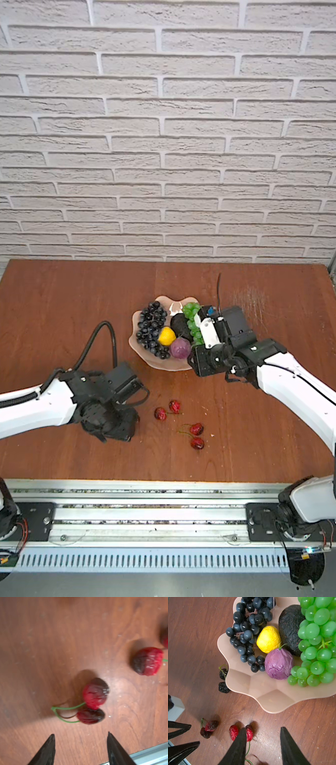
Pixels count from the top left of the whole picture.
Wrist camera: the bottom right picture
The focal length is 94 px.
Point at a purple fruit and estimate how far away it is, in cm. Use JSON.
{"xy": [278, 663], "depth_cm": 16.8}
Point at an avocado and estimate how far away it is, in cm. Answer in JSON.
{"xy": [290, 627], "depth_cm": 17.0}
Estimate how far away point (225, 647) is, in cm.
21.1
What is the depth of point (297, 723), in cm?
19.9
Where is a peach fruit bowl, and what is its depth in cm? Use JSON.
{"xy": [265, 689], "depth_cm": 19.4}
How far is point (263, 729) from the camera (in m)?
0.220
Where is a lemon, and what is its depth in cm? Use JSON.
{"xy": [268, 639], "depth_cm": 18.8}
